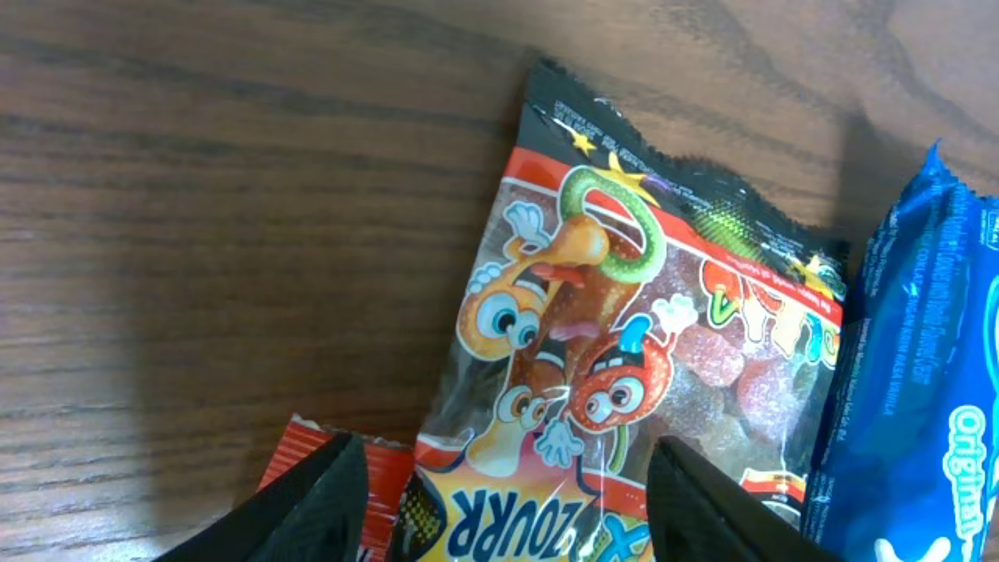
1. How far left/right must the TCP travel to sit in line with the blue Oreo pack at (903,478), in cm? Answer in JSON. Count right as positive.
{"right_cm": 10.4}
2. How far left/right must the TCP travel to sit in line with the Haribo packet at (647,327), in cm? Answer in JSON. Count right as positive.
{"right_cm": 3.3}
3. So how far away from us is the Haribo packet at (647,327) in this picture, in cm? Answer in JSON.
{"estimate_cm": 11.5}
